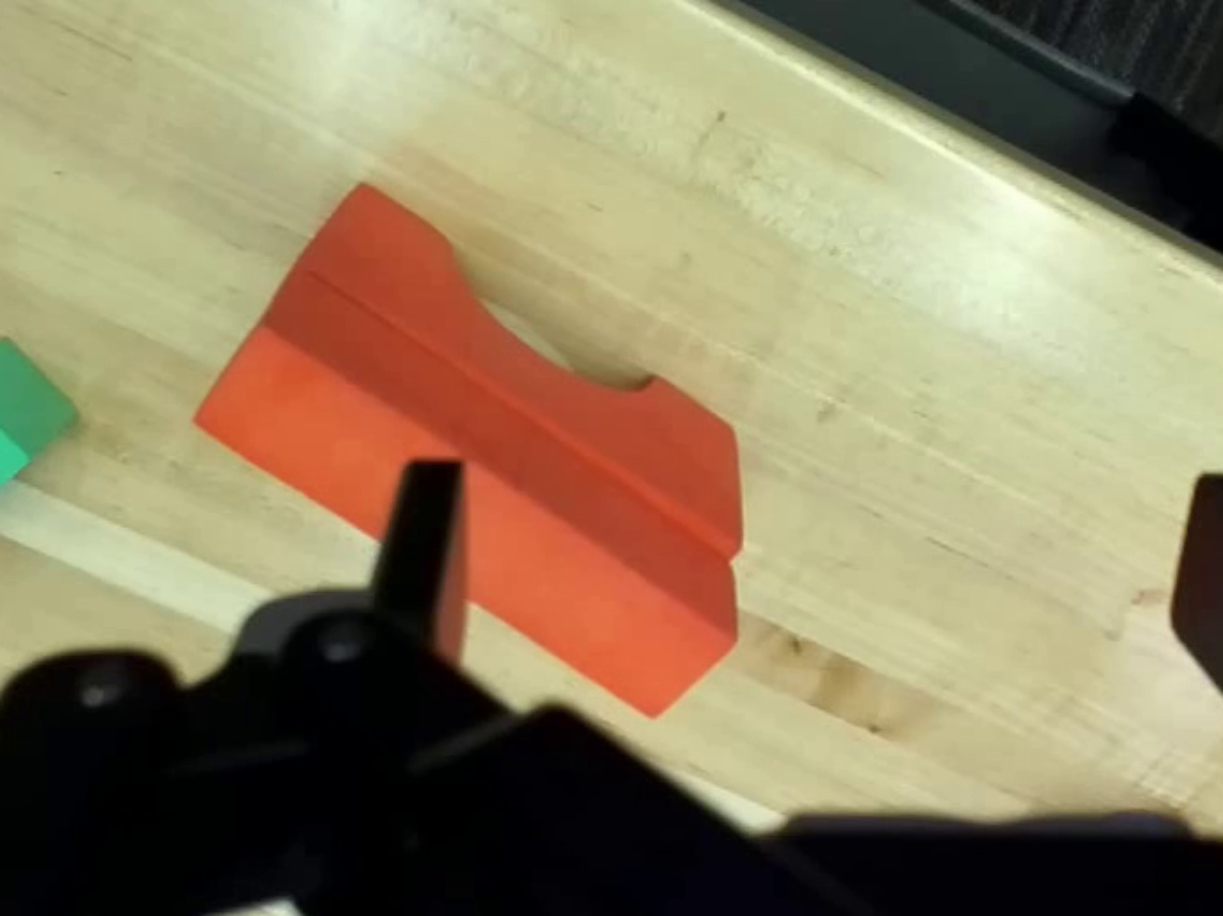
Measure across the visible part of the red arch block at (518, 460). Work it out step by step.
Real size ~ 14.8 cm
Opposite edges: (274, 298), (735, 605)
Apparent size = sqrt((735 - 274)**2 + (605 - 298)**2) = 554 px
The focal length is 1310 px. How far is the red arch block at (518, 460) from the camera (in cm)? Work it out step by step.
Depth = focal length * real size / apparent size = 1310 * 14.8 / 554 = 35.0 cm
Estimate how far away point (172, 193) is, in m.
0.425
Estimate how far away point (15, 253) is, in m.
0.438
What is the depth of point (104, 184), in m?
0.425
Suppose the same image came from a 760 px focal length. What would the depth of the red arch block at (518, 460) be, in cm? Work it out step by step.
Depth = focal length * real size / apparent size = 760 * 14.8 / 554 = 20.3 cm
